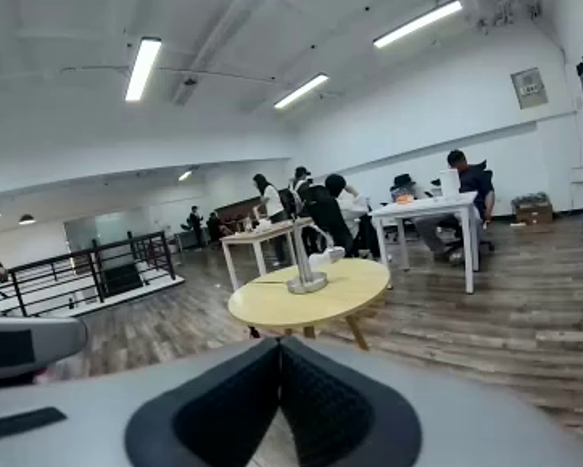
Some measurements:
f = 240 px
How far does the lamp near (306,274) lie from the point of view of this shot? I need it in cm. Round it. 86
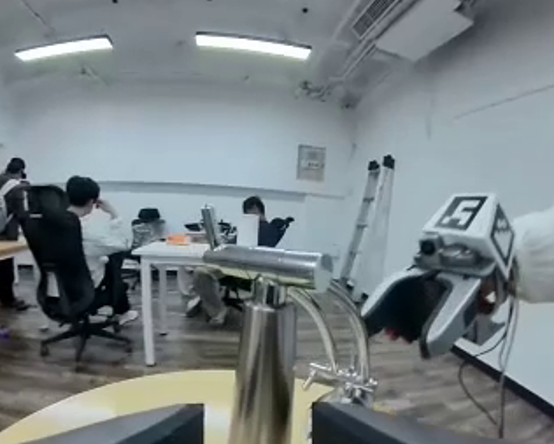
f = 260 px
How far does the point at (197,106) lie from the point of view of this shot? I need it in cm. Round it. 395
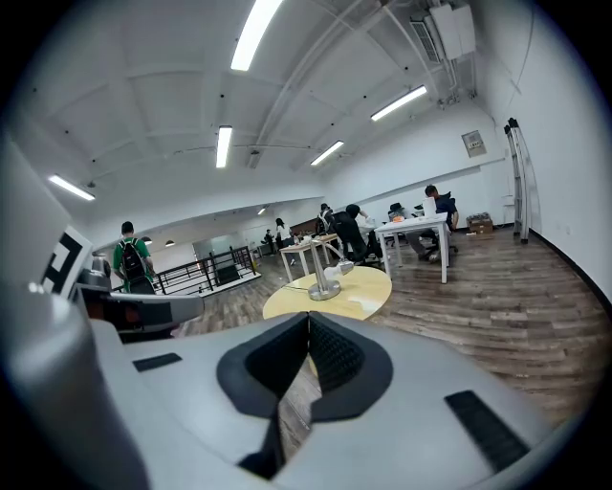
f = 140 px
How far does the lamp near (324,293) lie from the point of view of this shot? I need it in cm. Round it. 59
